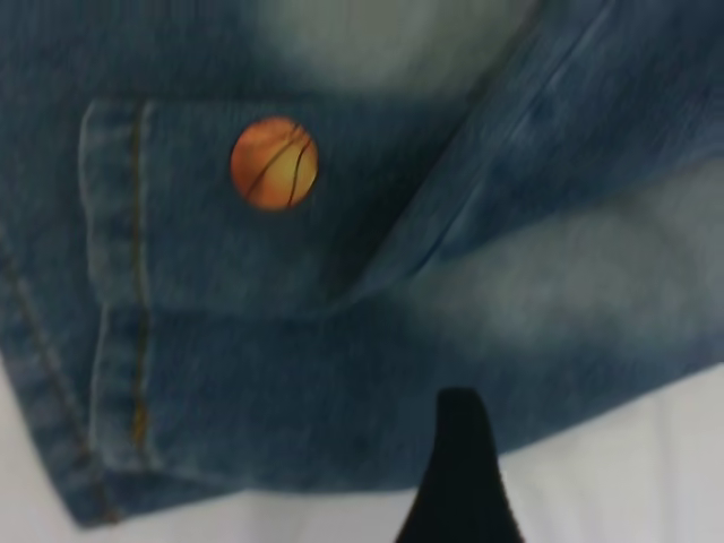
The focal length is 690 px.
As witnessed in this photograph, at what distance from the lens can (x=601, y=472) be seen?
200mm

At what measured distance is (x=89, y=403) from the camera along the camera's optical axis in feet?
0.67

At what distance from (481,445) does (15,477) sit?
16.2 centimetres

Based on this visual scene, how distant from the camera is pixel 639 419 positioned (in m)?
0.20

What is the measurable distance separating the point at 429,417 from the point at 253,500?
0.06m

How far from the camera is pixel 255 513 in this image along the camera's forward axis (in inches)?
8.00

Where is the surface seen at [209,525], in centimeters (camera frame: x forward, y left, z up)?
(20.3, 4.7, -7.2)

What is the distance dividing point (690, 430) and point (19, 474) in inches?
7.68

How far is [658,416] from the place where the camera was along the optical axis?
0.656 feet

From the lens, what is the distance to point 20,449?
0.21 meters

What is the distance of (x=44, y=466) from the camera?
0.20 meters

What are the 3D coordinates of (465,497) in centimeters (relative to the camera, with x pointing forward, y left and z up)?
(9.0, -1.2, -2.8)

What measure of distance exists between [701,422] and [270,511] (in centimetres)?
12.6

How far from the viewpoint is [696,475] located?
199 millimetres

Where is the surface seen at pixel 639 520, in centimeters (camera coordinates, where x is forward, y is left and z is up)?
(19.8, -7.6, -6.9)

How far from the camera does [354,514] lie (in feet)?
0.66

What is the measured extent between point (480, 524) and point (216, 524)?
139 millimetres

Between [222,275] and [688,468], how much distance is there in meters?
0.14
